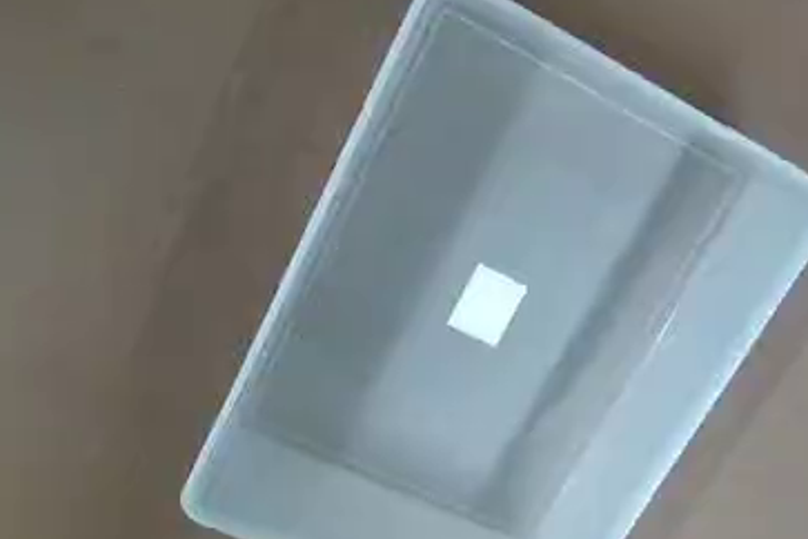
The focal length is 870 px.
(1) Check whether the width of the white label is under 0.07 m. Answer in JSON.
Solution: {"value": true}
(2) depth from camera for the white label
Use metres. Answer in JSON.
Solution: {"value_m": 0.555}
